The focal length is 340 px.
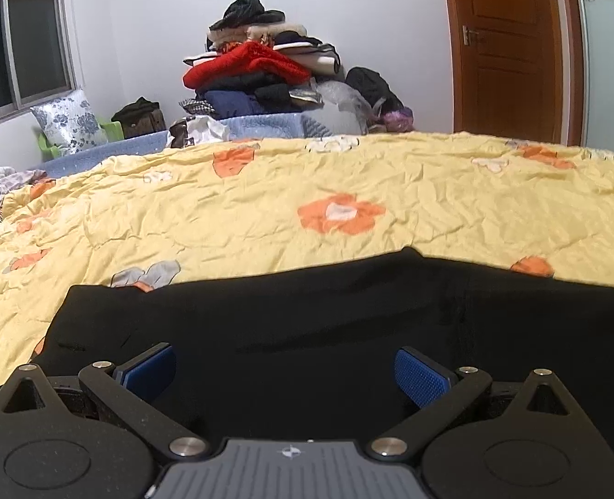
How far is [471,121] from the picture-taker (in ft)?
7.05

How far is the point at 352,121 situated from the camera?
6.130ft

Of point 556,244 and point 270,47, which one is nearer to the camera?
point 556,244

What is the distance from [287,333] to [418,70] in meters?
2.44

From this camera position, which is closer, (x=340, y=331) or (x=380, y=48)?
(x=340, y=331)

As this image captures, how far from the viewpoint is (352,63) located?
84.86 inches

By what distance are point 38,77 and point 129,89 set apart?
2.914 ft

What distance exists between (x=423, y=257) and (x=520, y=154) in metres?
0.42

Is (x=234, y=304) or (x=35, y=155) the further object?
(x=35, y=155)

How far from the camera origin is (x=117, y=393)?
0.239 ft

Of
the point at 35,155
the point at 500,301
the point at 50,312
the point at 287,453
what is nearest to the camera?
the point at 287,453

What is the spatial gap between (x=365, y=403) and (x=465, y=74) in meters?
2.50

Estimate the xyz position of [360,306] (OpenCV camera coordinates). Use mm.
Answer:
(36, 38, 224)

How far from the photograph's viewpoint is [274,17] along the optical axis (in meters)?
1.86

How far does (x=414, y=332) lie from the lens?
0.661 ft

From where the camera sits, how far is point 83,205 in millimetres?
512

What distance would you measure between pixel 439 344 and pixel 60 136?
244.0 cm

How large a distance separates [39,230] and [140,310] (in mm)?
407

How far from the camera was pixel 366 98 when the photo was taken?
1.99 metres

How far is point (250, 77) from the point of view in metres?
1.64

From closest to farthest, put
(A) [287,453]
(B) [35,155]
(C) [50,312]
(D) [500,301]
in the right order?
1. (A) [287,453]
2. (D) [500,301]
3. (C) [50,312]
4. (B) [35,155]

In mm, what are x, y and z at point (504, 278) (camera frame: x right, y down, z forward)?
(148, 20, 226)

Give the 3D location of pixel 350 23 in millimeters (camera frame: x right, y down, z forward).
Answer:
(320, -1583, 2014)
